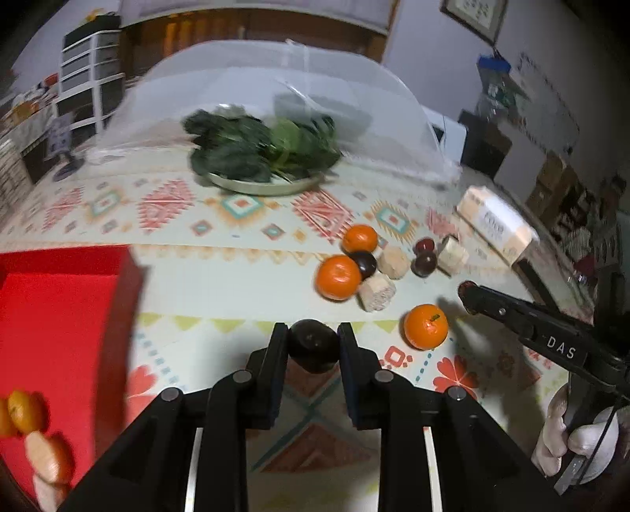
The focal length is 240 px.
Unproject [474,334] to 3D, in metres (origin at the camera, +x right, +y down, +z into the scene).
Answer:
(0.159, 0.067, 0.195)

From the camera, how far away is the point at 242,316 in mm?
165

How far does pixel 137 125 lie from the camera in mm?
285

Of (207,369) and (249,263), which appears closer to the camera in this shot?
(207,369)

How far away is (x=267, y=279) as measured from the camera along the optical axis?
7.53 inches

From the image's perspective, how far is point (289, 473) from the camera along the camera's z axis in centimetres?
10.1

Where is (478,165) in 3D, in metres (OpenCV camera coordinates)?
(1.057, -0.650, 1.189)

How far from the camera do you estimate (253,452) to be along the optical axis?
0.11m

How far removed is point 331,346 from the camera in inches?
4.40

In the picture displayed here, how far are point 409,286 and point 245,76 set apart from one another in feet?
1.48

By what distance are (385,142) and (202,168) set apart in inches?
12.03

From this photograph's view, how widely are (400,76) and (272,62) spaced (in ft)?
3.74

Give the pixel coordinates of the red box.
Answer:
[67,314]

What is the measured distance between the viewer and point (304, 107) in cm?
30.2

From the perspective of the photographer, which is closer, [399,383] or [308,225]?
[399,383]

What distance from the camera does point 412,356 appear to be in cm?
16.9

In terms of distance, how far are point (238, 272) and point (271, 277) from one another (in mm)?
27

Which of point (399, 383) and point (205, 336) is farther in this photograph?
point (205, 336)
